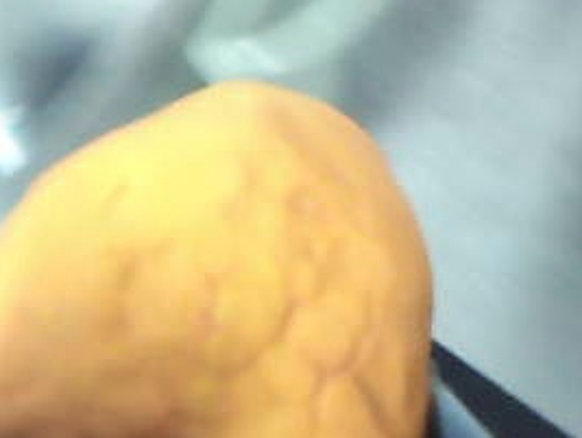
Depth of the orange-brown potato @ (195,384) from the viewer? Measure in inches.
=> 3.5
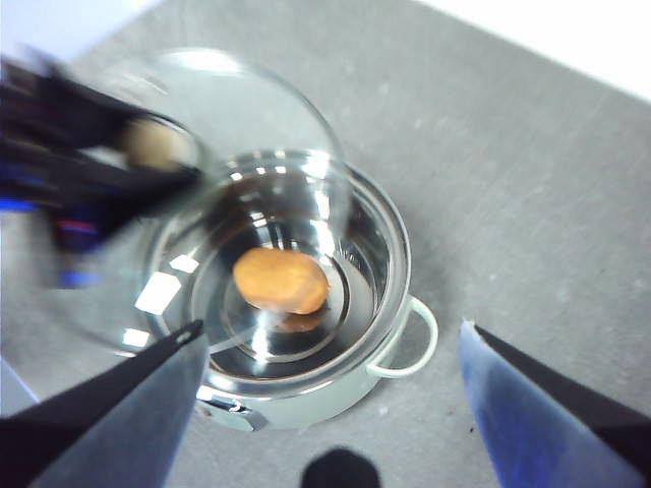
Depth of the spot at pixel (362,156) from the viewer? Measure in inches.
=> 24.3
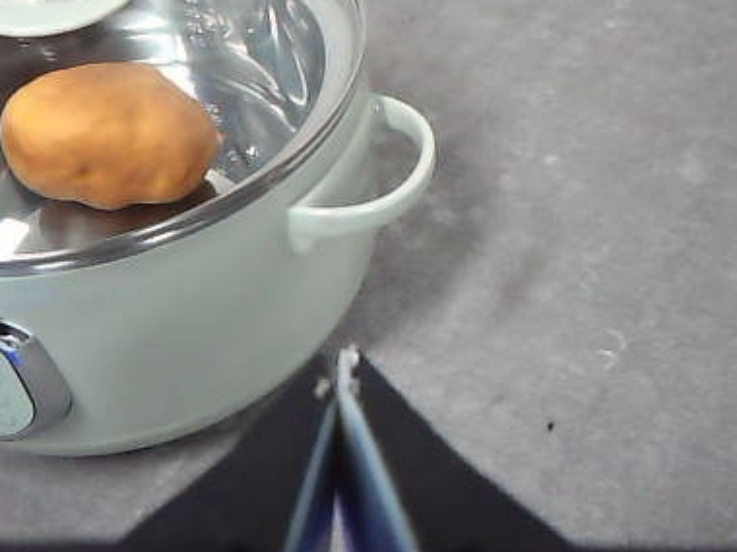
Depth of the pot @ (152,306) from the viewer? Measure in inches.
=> 11.6
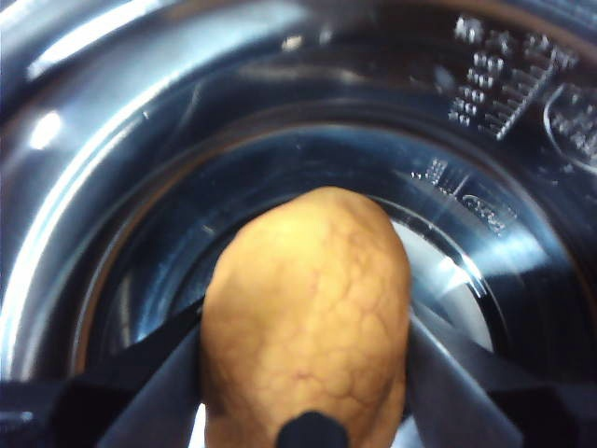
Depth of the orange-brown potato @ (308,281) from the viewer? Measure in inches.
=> 3.5
